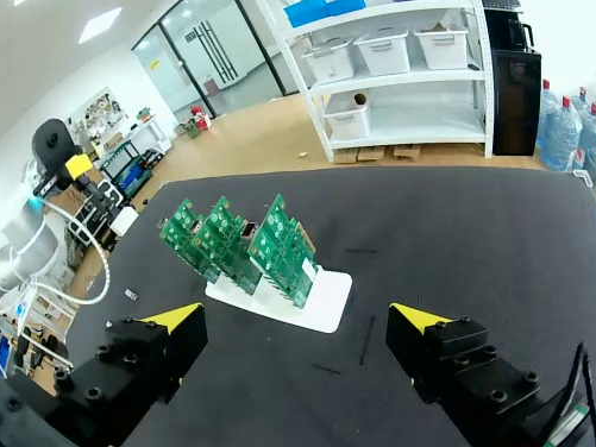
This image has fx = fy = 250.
I need to know which is nearer the camera, point (x=152, y=289) or point (x=445, y=215).
Point (x=445, y=215).
What's the range from the camera to point (x=403, y=245) in cm?
30.5 cm.
Based on this photo, what's the distance between point (x=152, y=289) and point (x=344, y=252) in cm?
39.6 cm.
Based on this photo, what's the distance between point (x=146, y=41) and point (x=275, y=247) in cm?
495.9 cm.
Please report the distance between the lens and point (x=156, y=93). Give it in cm.
371.4 cm.
Roughly how much farther back than point (x=275, y=247) is point (x=146, y=41) in cm?
269.1 cm.
